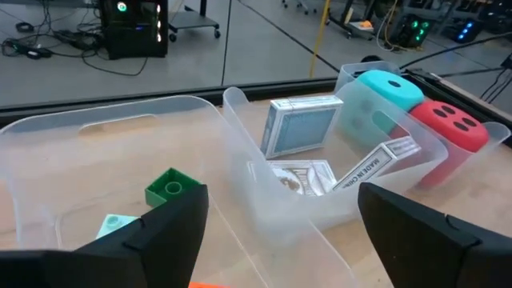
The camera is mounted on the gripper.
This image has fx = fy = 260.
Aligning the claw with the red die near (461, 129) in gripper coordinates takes 211 millimetres to the right and 22 millimetres down.
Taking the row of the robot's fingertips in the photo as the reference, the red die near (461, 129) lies above it.
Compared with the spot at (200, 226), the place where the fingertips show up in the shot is higher.
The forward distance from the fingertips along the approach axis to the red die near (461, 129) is 175 millimetres.
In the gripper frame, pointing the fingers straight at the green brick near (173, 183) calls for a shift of 82 millimetres to the left and 48 millimetres down.
